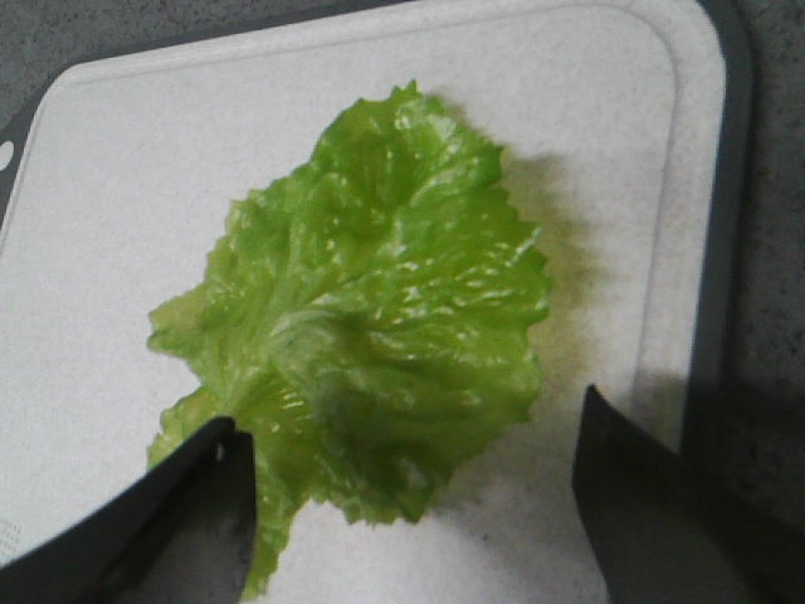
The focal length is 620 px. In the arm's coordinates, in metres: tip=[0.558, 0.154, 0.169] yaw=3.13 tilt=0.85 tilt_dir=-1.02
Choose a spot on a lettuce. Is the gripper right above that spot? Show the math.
Lettuce: at (370, 296)
Going straight down, the gripper lands at: (496, 465)
Offset right in the picture ≈ -0.020 m
Offset up in the picture ≈ 0.040 m
Picture right, in the arm's axes = (cos(yaw), sin(yaw)) = (cos(3.13), sin(3.13)) = (-1.000, 0.012)
Picture up, in the arm's axes = (-sin(yaw), cos(yaw)) = (-0.012, -1.000)
Move = offset right · picture right + offset up · picture up = -0.020 · (-1.000, 0.012) + 0.040 · (-0.012, -1.000) = (0.020, -0.040) m
Goal = tip + move = (0.558, 0.154) + (0.020, -0.040) = (0.578, 0.114) m
Distance to move = √(0.020² + (-0.040)²) = 0.045 m
Lined up (within 0.02 m)? 0.045 ≥ 0.02, so no
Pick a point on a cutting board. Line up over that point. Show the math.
Cutting board: at (599, 93)
Going straight down, the gripper lands at: (496, 465)
Offset right in the picture ≈ 0.035 m
Offset up in the picture ≈ 0.087 m
Picture right, in the arm's axes = (cos(yaw), sin(yaw)) = (cos(3.13), sin(3.13)) = (-1.000, 0.012)
Picture up, in the arm's axes = (-sin(yaw), cos(yaw)) = (-0.012, -1.000)
Move = offset right · picture right + offset up · picture up = 0.035 · (-1.000, 0.012) + 0.087 · (-0.012, -1.000) = (-0.036, -0.087) m
Goal = tip + move = (0.558, 0.154) + (-0.036, -0.087) = (0.522, 0.067) m
Distance to move = √((-0.036)² + (-0.087)²) = 0.094 m
Already lined up (within 0.02 m)? 0.094 ≥ 0.02, so no
